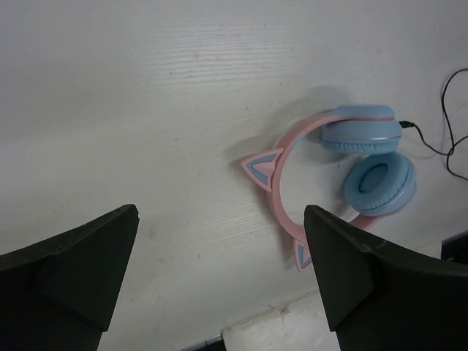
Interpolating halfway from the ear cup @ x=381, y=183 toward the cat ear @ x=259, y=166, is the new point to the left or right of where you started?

Left

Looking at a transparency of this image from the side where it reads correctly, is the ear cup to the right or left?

Right

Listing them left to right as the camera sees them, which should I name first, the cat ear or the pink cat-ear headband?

The cat ear

